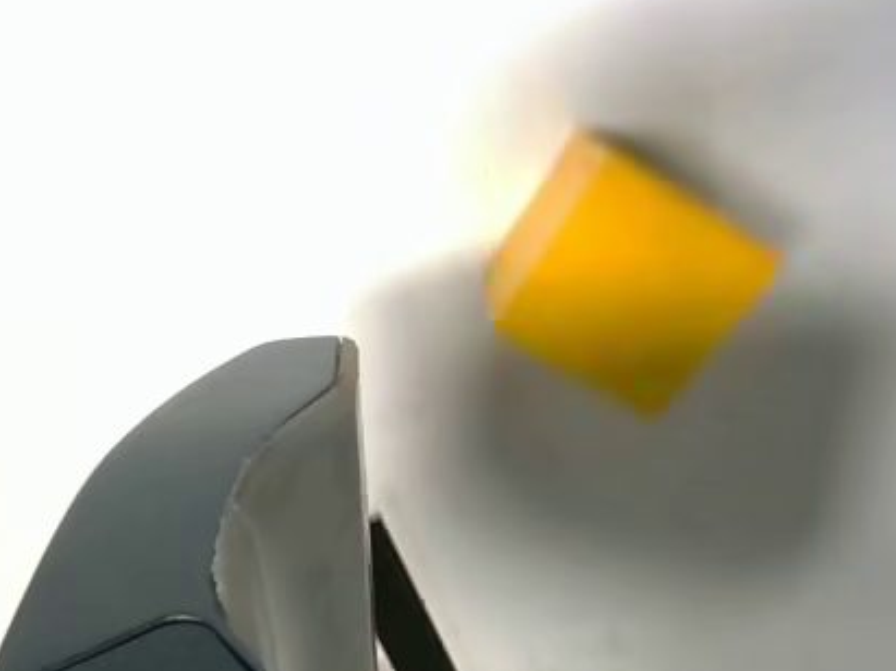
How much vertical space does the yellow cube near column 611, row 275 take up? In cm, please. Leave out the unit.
4.0
